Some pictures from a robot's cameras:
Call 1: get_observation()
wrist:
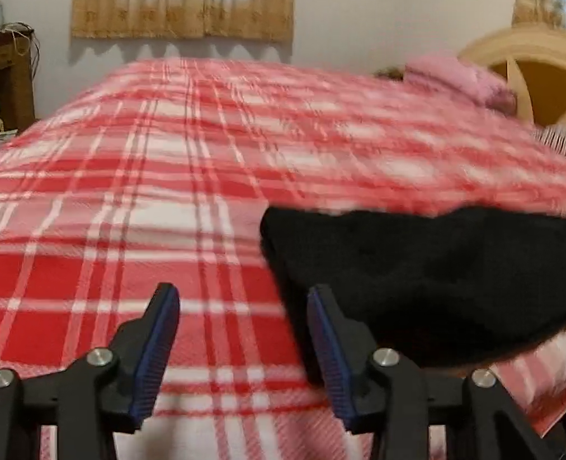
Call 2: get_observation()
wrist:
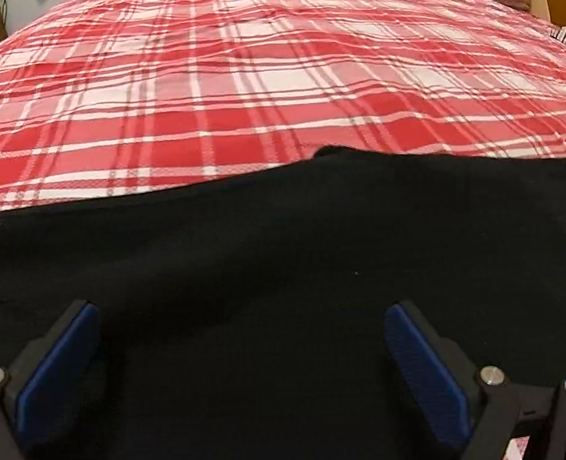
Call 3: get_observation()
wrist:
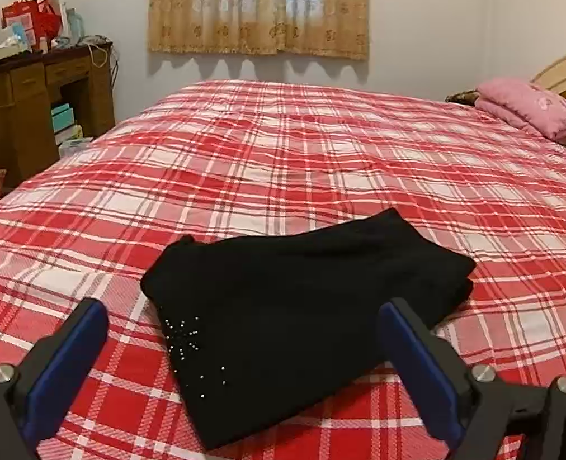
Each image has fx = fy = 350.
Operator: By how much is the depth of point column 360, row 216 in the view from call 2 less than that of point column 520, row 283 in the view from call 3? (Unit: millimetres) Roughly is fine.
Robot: 198 mm
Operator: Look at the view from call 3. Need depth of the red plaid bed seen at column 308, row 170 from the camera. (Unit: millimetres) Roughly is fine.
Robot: 588 mm
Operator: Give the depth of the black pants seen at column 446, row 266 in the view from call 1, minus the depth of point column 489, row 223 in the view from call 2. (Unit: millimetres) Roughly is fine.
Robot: 72 mm
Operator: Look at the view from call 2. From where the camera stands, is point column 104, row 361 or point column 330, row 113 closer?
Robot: point column 104, row 361
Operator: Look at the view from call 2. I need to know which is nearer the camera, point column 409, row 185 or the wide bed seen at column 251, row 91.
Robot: point column 409, row 185
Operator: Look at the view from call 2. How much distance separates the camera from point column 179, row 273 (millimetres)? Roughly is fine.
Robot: 130 mm
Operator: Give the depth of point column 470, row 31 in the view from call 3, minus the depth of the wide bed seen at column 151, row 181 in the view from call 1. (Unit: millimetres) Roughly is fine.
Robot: 1686 mm
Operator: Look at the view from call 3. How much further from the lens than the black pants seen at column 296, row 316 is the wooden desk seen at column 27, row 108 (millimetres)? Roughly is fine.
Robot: 1010 mm
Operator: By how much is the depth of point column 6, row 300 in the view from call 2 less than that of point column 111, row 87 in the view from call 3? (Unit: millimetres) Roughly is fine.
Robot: 2050 mm
